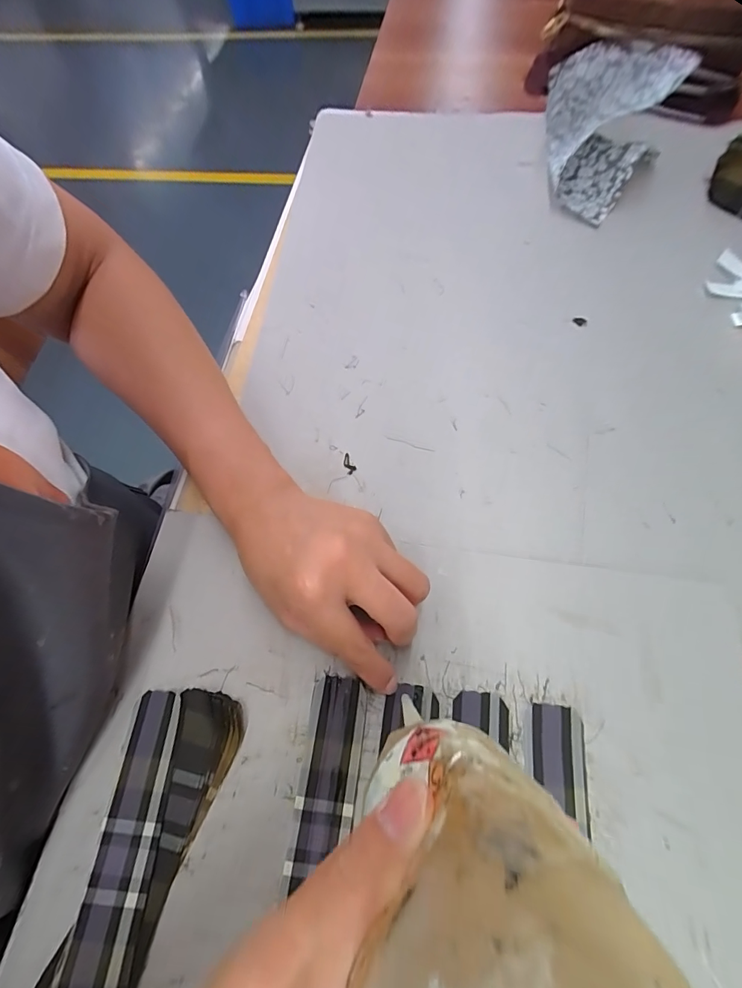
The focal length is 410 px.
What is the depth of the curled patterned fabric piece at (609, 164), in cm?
38.4
